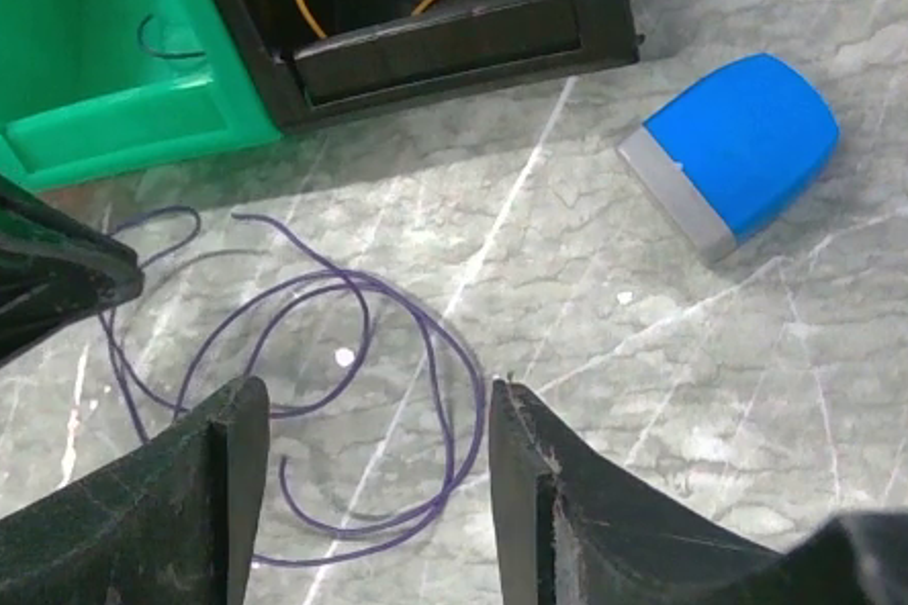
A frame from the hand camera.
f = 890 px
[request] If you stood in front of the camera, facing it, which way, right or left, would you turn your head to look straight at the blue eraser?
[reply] left
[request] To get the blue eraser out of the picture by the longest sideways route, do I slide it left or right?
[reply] left
